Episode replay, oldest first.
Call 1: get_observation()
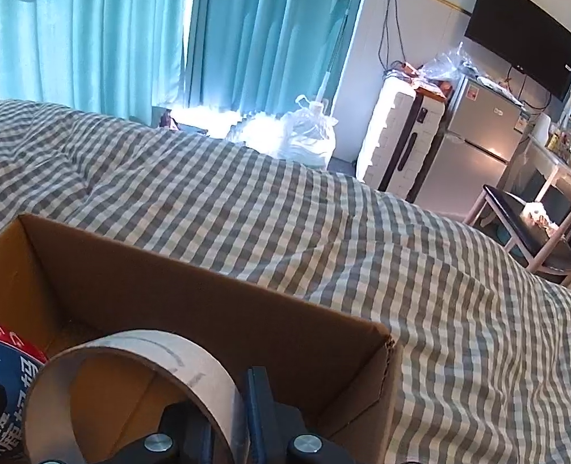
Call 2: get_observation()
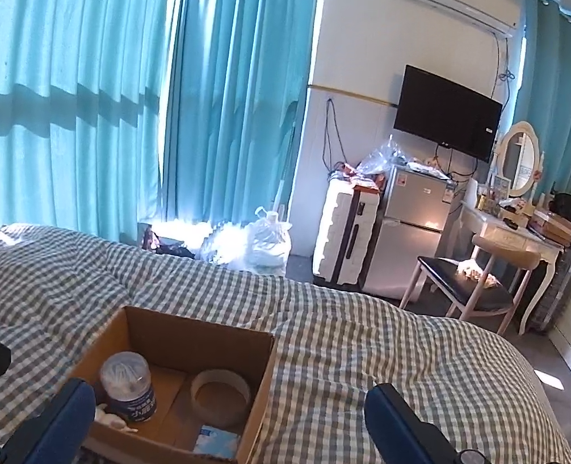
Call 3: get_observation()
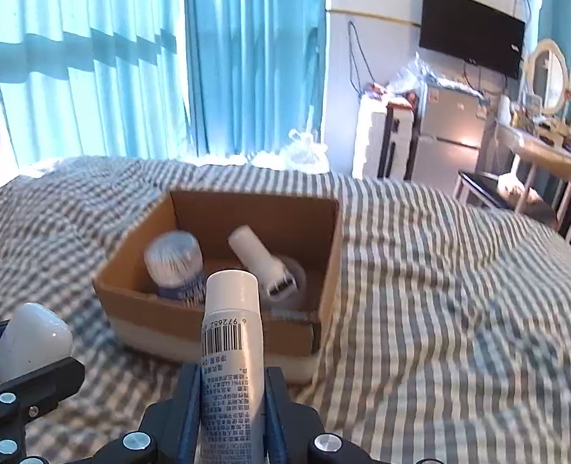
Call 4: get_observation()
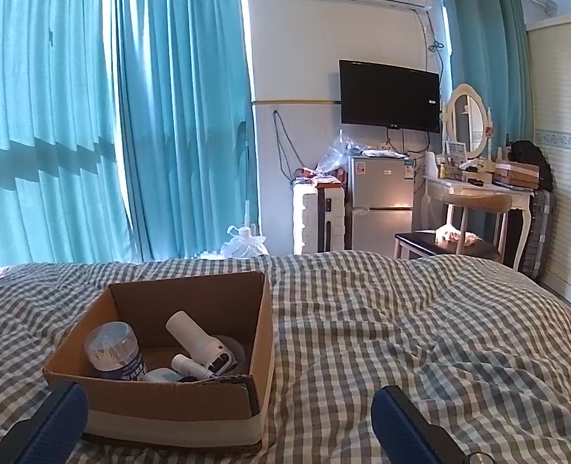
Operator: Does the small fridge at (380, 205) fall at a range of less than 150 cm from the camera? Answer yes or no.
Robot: no
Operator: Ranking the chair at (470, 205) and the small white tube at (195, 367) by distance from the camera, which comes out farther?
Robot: the chair
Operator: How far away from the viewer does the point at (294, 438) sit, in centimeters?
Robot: 30.5 cm
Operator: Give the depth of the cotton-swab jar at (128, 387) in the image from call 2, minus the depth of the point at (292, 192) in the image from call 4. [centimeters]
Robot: -203.8 cm
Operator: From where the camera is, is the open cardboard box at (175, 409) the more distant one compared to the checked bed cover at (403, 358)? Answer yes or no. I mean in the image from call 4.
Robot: no
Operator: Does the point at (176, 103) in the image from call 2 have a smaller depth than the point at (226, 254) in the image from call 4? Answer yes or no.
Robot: no
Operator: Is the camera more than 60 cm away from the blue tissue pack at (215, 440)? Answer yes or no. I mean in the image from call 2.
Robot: no
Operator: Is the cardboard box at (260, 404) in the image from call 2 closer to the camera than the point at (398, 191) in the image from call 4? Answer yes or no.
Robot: yes
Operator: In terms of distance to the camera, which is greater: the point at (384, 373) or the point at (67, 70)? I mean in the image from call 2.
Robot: the point at (67, 70)
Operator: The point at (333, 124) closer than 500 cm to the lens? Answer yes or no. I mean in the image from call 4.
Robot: yes
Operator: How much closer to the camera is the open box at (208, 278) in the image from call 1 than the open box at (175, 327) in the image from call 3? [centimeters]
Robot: 13.5 cm
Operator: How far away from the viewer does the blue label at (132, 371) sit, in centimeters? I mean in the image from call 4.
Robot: 35.2 cm
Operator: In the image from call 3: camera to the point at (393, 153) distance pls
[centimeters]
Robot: 187.5 cm
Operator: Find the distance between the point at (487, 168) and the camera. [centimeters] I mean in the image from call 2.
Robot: 216.3 cm
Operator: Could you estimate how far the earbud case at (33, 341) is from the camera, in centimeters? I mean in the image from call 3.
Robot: 12.3 cm
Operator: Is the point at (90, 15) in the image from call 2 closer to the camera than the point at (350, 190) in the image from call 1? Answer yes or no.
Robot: no
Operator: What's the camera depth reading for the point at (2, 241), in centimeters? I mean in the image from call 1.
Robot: 15.4 cm
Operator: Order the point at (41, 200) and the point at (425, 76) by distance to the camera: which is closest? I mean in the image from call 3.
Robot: the point at (41, 200)
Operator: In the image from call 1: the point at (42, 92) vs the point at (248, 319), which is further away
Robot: the point at (42, 92)
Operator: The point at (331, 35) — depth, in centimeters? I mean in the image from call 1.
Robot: 182.6 cm
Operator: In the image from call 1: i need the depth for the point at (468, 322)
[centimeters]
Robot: 31.6 cm
